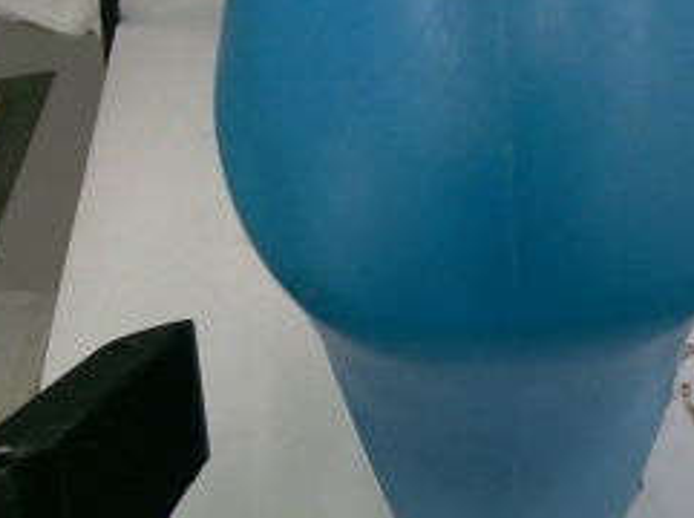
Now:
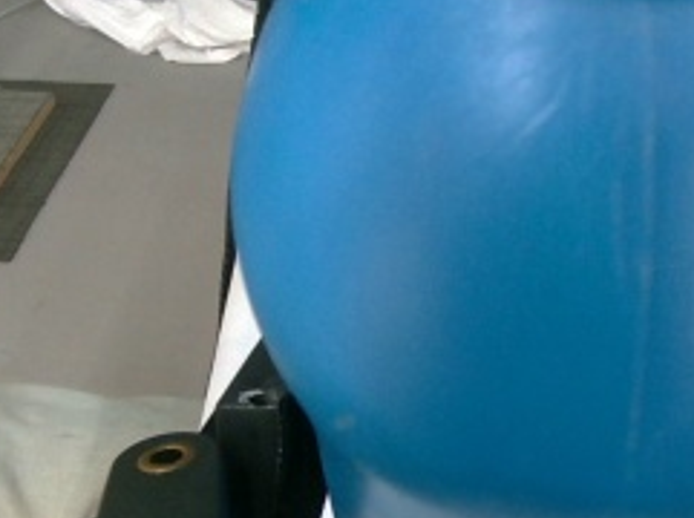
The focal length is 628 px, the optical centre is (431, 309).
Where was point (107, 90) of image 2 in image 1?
[49, 78]
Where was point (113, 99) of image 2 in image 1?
[56, 85]
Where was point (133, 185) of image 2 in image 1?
hidden
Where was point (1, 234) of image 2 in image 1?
out of view
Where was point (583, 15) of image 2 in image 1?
out of view
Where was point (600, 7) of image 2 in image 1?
out of view
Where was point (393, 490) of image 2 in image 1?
on the gripper
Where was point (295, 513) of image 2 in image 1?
on the gripper
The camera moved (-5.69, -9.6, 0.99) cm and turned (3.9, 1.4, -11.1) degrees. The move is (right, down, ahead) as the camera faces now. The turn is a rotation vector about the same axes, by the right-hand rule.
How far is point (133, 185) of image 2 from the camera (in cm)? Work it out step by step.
Same point in image 1: hidden, so can't triangulate
Depth: about 128.2 cm
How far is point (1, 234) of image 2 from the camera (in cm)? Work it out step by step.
Same point in image 1: out of view, so can't triangulate
Depth: about 117.6 cm
